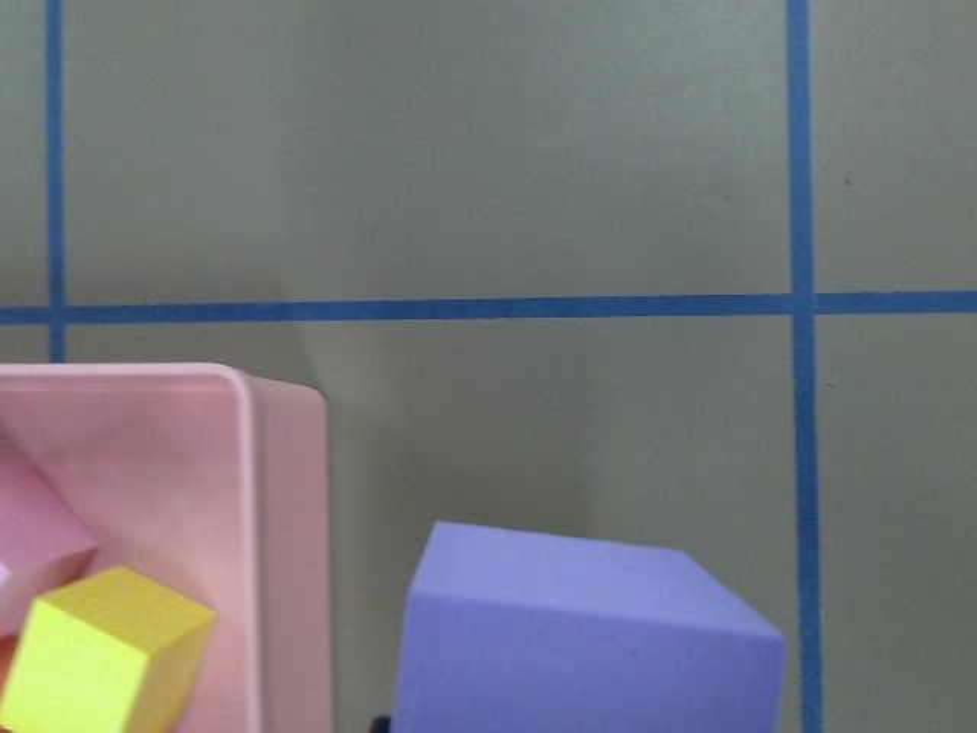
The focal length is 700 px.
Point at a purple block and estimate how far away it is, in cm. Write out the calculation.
Pixel: (538, 632)
Endpoints: (404, 625), (782, 667)
Size in pixels = sqrt((782 - 404)^2 + (667 - 625)^2) = 380 px
Real size ≈ 7.0 cm
Distance from the camera = focal length * real size / size in pixels = 700 * 7.0 / 380 = 12.9 cm
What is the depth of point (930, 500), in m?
0.346
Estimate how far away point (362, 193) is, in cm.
38.9
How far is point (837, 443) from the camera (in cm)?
35.2
